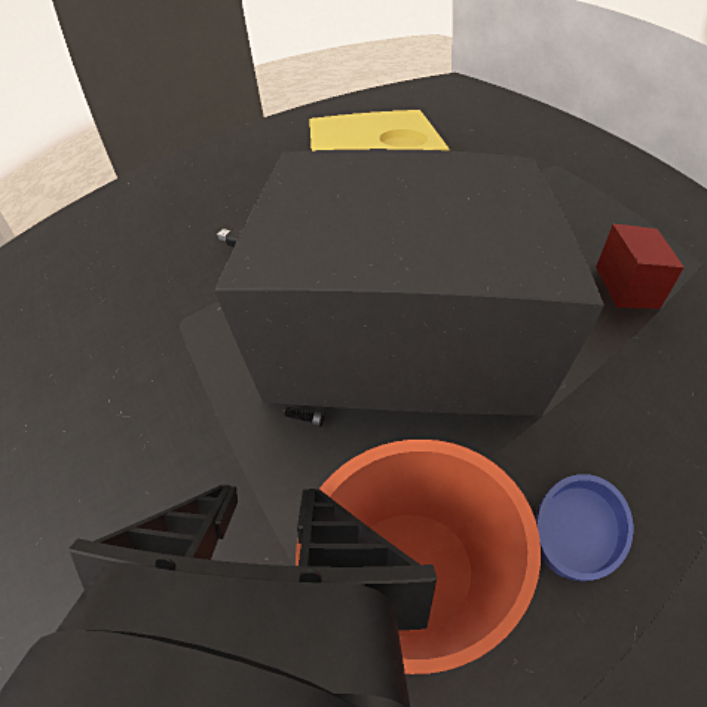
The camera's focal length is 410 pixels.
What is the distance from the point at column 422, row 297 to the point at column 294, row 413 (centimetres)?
10.7
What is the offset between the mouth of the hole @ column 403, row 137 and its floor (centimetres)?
0.9
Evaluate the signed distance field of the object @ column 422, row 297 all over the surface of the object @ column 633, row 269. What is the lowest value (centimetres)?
7.9
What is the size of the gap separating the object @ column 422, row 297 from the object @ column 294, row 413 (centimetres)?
0.4
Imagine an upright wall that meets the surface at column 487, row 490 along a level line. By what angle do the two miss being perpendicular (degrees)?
88
